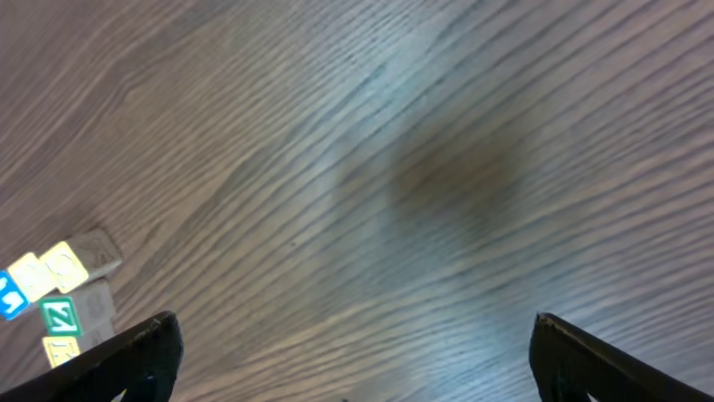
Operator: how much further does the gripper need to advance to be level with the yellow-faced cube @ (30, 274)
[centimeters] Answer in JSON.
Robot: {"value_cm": 13.5}
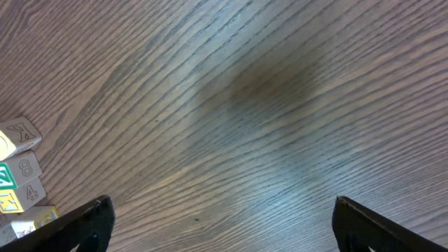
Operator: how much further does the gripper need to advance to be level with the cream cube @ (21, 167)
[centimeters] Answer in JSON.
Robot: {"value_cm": 13.1}
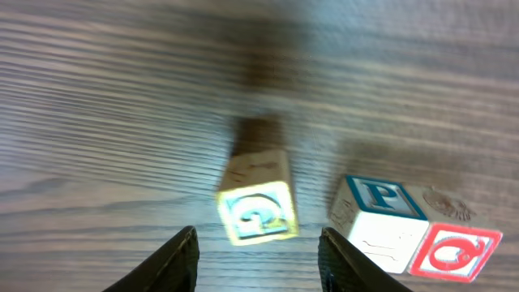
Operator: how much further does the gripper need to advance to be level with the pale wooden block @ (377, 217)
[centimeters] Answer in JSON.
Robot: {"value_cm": 1.2}
